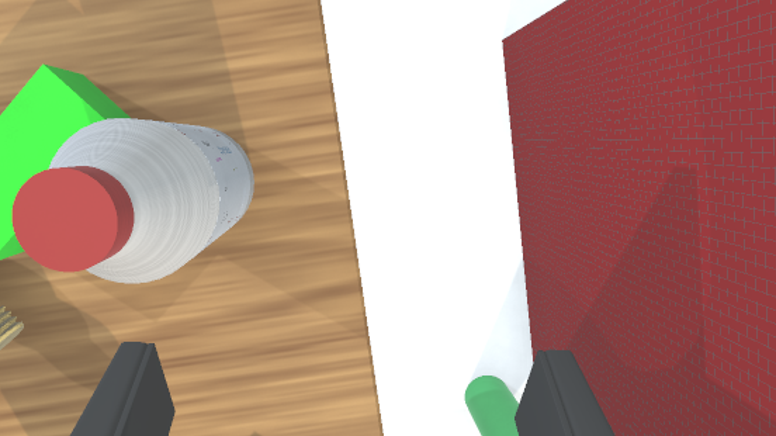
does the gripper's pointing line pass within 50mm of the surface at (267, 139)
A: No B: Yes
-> A
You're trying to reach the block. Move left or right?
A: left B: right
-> A
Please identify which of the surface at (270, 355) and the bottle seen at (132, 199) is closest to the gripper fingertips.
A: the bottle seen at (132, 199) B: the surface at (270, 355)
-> A
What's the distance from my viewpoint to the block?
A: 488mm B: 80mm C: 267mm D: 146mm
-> C
